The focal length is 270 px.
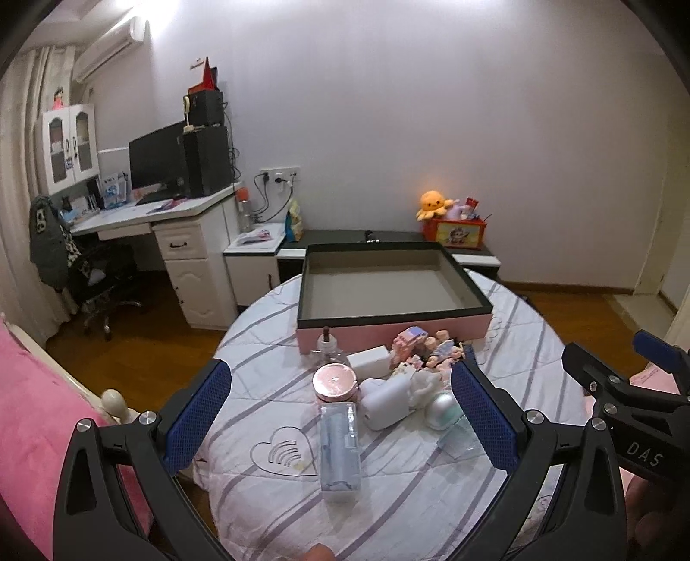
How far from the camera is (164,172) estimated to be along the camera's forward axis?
4.226 feet

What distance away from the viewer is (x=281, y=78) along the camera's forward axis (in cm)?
112.5

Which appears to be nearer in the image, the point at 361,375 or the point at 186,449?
the point at 186,449

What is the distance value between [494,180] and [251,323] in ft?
5.20

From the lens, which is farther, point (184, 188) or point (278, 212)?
point (278, 212)

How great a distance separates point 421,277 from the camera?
514mm

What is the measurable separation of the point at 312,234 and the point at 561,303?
1930 millimetres

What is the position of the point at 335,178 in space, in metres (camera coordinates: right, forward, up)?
(-0.018, 1.435, 0.602)

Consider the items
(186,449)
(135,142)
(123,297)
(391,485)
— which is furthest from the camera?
(123,297)

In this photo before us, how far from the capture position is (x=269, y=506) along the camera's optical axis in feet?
0.58

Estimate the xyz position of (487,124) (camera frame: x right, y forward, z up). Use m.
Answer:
(0.859, 1.157, 0.920)

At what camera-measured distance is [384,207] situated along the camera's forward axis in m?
1.50

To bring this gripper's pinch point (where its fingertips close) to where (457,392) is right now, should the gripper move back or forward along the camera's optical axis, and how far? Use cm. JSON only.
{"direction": "back", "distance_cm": 3.2}

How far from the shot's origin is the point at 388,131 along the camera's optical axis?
1.27 meters

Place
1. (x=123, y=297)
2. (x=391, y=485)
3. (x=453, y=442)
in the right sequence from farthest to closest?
1. (x=123, y=297)
2. (x=453, y=442)
3. (x=391, y=485)

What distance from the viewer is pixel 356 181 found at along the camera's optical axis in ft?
4.71

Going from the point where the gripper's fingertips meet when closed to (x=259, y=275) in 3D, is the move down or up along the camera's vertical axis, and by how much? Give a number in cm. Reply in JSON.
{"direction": "up", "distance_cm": 8.3}

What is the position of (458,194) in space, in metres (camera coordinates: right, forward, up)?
(0.712, 1.407, 0.534)

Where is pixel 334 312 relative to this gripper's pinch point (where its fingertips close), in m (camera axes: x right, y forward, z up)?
(-0.007, 0.296, -0.010)

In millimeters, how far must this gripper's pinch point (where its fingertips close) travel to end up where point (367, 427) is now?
177

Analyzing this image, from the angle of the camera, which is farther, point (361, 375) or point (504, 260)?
point (504, 260)

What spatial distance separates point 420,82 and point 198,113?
118.0cm

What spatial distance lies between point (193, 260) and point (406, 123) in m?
1.32

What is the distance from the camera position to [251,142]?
1.34 metres

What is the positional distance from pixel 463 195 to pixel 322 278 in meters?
1.29

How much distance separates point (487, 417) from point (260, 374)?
300mm

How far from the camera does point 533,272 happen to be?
1.61m
